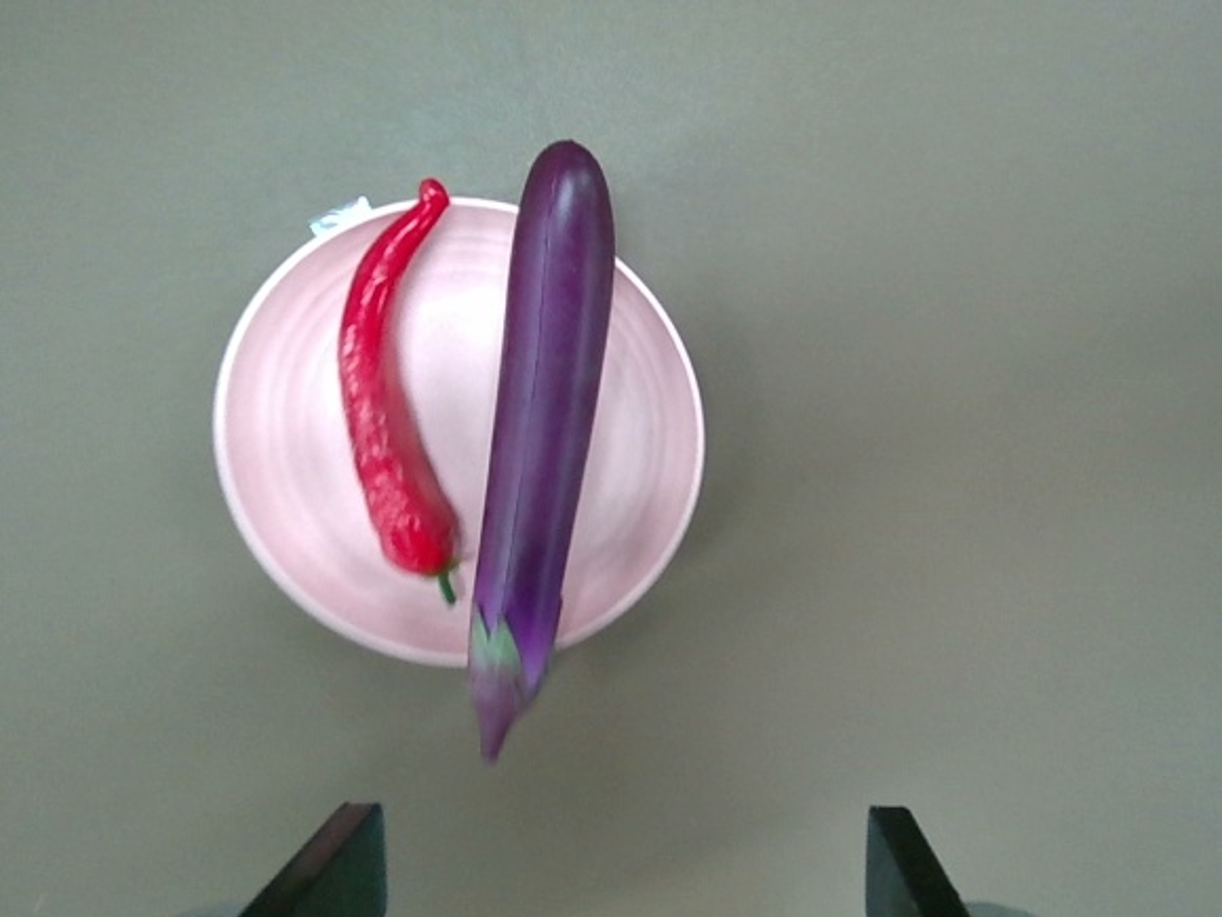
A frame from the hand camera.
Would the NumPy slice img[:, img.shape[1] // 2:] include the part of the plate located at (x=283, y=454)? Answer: no
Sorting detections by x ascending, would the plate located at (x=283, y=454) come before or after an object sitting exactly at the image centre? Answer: before
